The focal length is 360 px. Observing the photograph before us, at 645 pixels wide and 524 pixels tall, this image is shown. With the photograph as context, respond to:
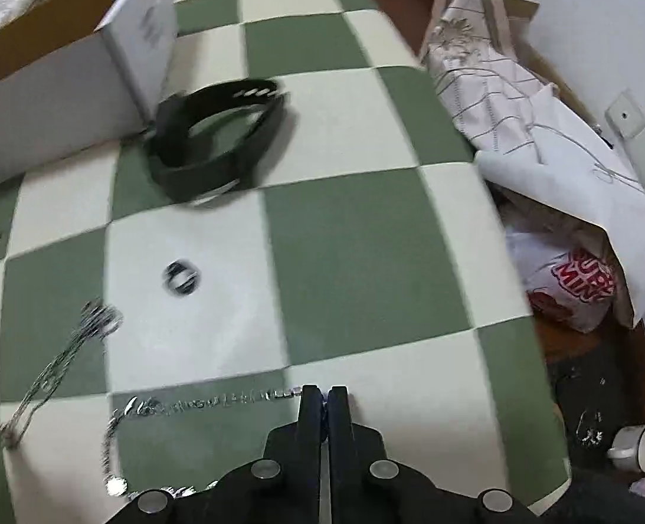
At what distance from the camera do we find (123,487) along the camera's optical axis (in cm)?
10.9

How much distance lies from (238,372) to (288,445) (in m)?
0.05

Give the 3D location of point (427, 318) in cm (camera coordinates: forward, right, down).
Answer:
(13.9, 4.2, 2.2)

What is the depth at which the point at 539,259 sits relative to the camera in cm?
51.4

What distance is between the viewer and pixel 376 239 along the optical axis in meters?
0.15

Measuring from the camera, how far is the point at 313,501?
0.220ft

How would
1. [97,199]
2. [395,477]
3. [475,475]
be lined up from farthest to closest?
[97,199] > [475,475] > [395,477]

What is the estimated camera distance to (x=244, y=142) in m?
0.15

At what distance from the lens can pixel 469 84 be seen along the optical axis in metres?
0.55

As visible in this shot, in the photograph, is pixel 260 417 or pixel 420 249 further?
pixel 420 249

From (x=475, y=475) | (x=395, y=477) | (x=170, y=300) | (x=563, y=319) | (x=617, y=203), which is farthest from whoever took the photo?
(x=563, y=319)

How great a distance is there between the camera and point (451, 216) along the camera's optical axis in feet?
0.52

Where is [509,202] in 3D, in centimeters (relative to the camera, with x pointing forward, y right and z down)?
(58.0, 32.9, -11.4)

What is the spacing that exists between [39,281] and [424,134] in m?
0.21

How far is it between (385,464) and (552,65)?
898 millimetres

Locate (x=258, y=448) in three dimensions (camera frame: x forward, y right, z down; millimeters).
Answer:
(119, -24, 67)

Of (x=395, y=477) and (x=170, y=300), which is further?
(x=170, y=300)

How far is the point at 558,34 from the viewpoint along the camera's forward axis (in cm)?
57.3

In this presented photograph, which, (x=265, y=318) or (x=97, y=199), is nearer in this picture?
(x=265, y=318)

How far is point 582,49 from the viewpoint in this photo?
1.731 feet

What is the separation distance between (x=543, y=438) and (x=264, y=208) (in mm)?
158

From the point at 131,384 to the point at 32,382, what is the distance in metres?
0.06

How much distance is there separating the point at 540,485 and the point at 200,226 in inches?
7.36
